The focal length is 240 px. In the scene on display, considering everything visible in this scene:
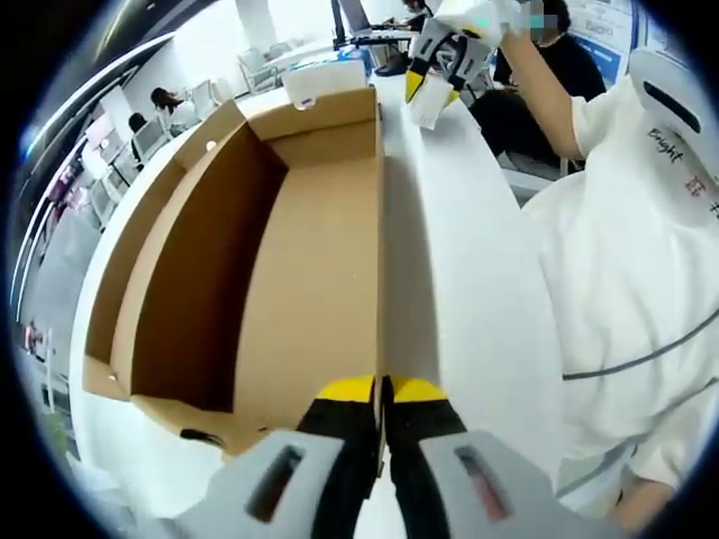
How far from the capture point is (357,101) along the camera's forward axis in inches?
7.72

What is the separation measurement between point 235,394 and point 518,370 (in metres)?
0.224

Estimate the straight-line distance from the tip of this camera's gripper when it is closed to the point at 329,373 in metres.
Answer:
0.049

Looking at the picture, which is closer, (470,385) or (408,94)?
(470,385)

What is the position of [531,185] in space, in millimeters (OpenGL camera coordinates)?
(289, 162, -348)

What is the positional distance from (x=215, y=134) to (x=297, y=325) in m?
0.260

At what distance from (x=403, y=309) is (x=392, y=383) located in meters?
0.088

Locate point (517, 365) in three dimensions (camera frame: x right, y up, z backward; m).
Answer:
(0.105, -0.069, -0.143)

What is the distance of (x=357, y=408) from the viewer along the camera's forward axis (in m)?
0.072

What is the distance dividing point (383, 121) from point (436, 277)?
275 millimetres

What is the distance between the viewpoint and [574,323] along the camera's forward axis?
134 mm

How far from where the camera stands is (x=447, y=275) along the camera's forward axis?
184 mm

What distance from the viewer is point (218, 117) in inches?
7.45

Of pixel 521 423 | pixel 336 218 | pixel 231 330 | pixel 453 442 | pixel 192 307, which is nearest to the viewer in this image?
pixel 453 442

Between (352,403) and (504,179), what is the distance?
0.273m

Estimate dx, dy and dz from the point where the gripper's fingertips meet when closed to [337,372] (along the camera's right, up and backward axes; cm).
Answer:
(-2.5, -2.0, -3.1)

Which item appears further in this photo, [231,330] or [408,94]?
[408,94]

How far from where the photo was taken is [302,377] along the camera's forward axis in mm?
155

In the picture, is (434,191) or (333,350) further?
(434,191)

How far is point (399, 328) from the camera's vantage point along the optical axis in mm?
169

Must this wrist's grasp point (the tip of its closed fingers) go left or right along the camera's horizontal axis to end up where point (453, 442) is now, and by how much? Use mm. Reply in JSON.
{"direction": "right", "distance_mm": 25}

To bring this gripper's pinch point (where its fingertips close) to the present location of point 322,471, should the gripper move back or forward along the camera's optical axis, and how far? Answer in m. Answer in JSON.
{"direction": "back", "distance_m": 0.082}

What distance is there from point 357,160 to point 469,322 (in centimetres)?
21.9

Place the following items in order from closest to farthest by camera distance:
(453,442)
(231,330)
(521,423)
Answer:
1. (453,442)
2. (521,423)
3. (231,330)

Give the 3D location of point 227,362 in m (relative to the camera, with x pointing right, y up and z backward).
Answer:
(-0.129, -0.077, -0.164)

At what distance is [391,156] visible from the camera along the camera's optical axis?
0.265 metres

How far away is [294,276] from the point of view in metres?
0.195
